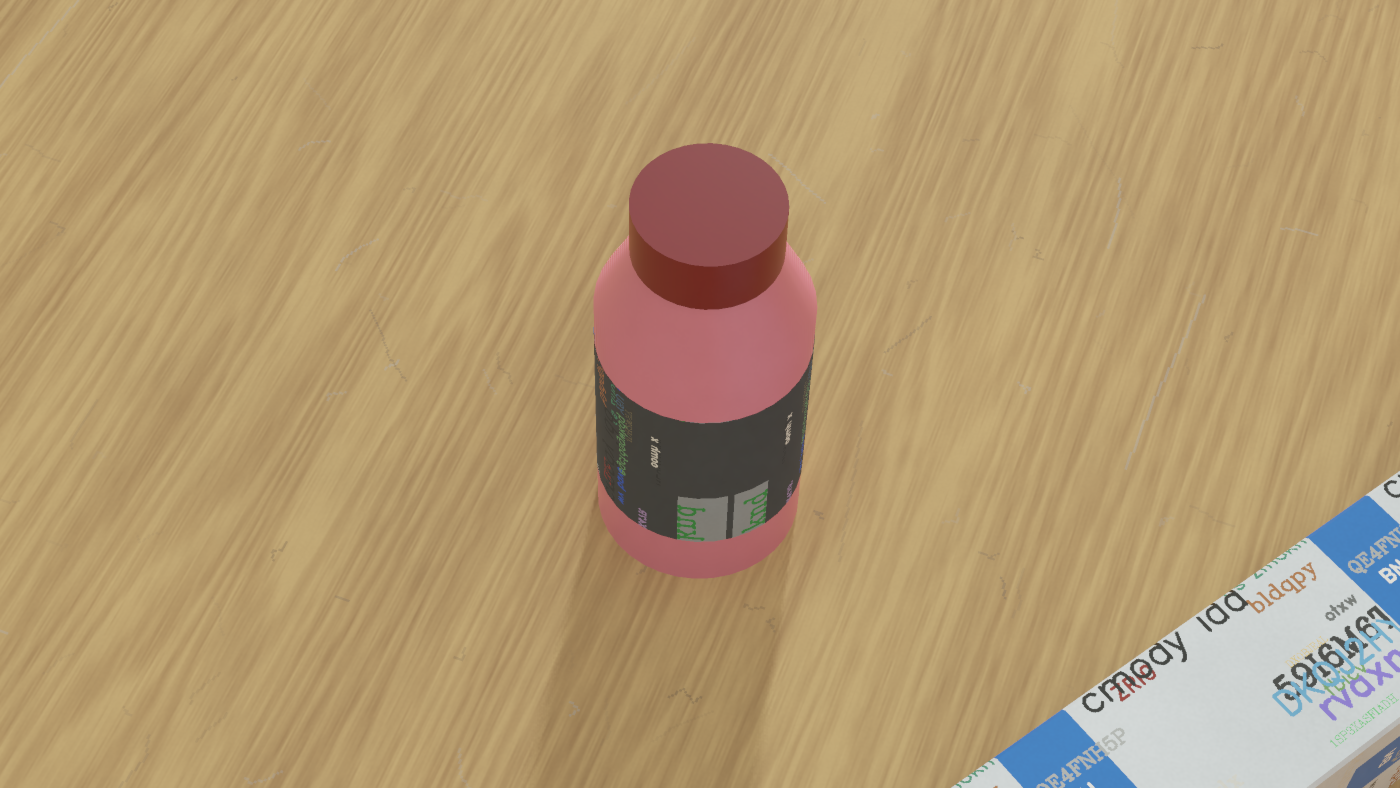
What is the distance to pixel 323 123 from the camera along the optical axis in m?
0.592

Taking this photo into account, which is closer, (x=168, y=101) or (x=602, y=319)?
(x=602, y=319)

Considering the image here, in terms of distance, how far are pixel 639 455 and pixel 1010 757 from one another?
97 millimetres

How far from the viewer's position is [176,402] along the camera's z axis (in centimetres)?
54.2

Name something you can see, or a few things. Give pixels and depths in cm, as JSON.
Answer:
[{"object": "bottle", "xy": [703, 365], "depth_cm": 46.0}]

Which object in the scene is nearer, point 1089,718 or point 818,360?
point 1089,718

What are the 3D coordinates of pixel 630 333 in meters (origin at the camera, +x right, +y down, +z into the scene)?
(-0.013, -0.012, 0.463)

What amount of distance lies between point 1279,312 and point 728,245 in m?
0.176

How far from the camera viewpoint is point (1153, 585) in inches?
20.47

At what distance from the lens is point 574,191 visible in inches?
22.86

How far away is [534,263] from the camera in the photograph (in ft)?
1.862

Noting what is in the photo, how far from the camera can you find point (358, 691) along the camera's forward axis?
0.501 metres

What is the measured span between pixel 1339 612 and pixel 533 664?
16.4 cm

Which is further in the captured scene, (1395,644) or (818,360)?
(818,360)

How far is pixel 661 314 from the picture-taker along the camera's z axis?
0.457m

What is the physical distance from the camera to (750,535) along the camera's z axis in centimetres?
51.0

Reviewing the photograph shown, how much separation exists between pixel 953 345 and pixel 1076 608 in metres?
0.073

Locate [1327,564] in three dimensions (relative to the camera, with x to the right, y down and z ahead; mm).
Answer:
(123, 33, 474)
